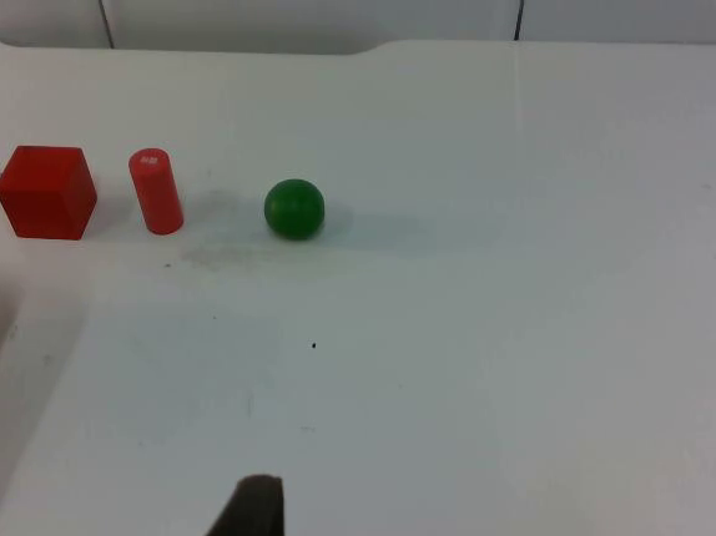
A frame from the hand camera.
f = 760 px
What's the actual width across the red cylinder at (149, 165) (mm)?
About 27 millimeters.
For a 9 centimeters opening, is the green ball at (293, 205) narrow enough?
Yes.
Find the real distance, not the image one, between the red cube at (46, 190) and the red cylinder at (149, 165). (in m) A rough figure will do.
About 0.07 meters.
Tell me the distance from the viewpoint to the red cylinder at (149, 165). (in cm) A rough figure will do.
About 53 centimeters.
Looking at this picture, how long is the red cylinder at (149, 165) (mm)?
About 65 millimeters.
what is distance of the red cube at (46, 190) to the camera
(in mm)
About 538 millimeters.
